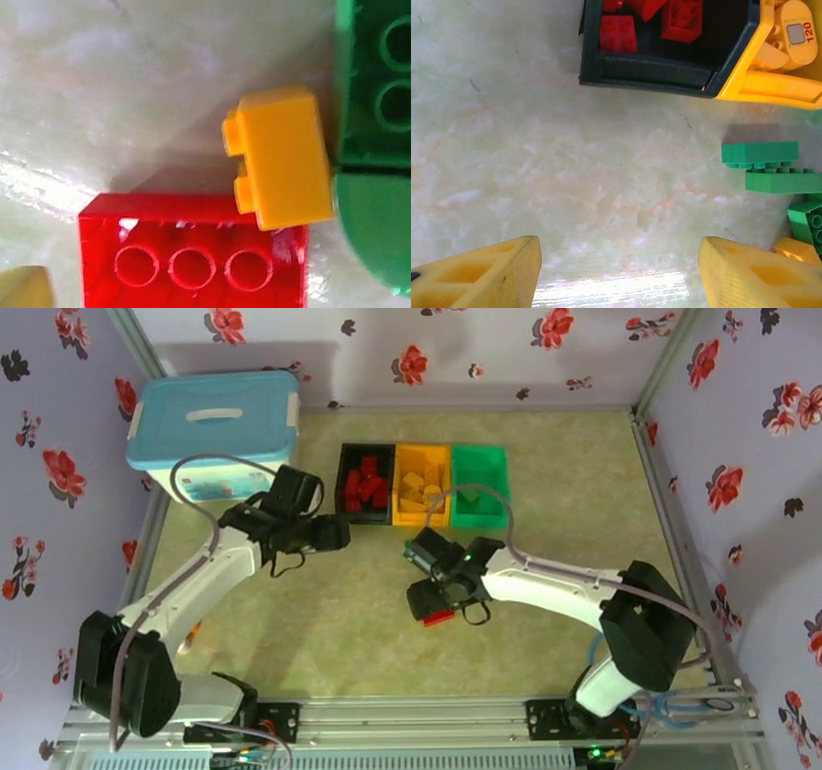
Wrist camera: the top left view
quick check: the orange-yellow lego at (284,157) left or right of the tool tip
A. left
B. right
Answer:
B. right
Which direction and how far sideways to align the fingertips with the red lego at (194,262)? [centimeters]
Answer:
left by 1.1 centimeters
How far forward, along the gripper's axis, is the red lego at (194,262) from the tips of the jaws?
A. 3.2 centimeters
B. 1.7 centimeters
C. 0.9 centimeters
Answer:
A. 3.2 centimeters
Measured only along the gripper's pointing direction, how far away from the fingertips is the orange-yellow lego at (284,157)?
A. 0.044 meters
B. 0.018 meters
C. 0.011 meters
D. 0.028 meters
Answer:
D. 0.028 meters
